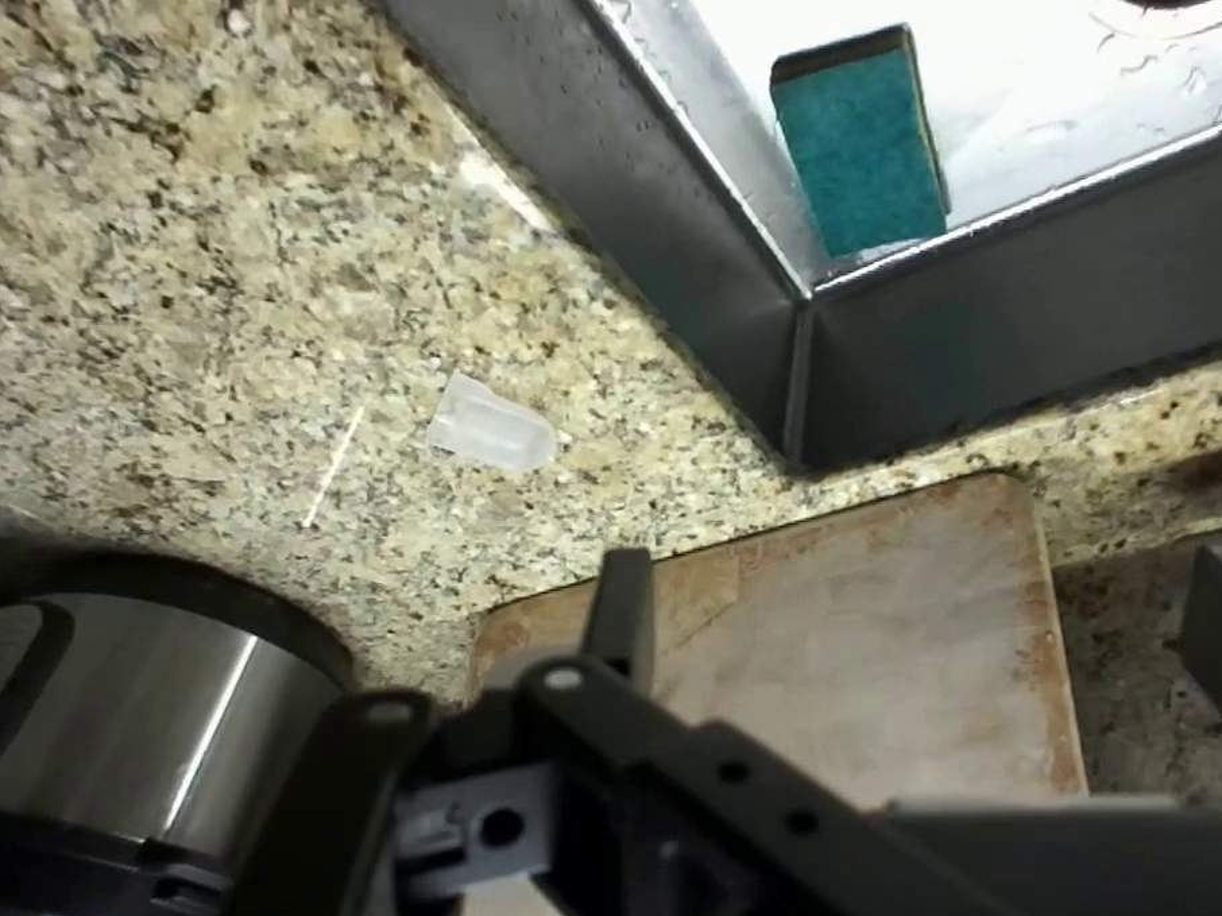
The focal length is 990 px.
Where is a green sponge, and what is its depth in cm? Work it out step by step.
Pixel: (843, 85)
Opposite edges: (792, 158), (928, 128)
Size in pixels = √((928 − 792)² + (158 − 128)²) = 139 px
True size ≈ 7.1 cm
Depth = focal length × true size / size in pixels = 990 × 7.1 / 139 = 50.6 cm
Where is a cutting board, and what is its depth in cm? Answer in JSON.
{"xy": [855, 629], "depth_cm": 50.2}
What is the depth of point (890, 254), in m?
0.592
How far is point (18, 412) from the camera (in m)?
0.550
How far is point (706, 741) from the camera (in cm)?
9.6
